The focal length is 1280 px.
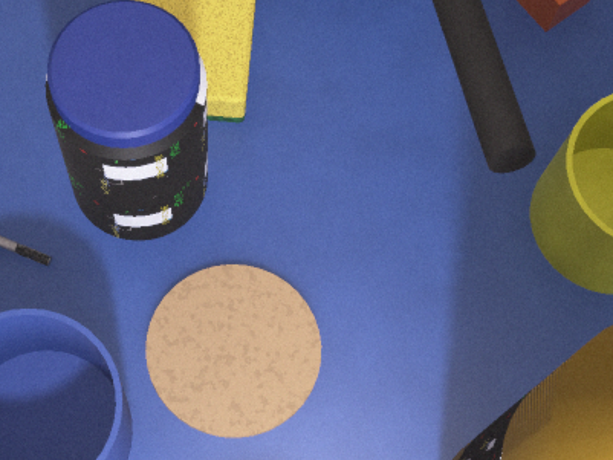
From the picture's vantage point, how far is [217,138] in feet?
2.305

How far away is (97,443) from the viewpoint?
64.1 cm

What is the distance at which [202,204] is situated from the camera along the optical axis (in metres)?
0.690

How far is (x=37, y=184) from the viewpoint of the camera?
68.7 cm

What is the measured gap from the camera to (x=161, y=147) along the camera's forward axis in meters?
0.566

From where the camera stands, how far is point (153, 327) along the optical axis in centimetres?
66.2
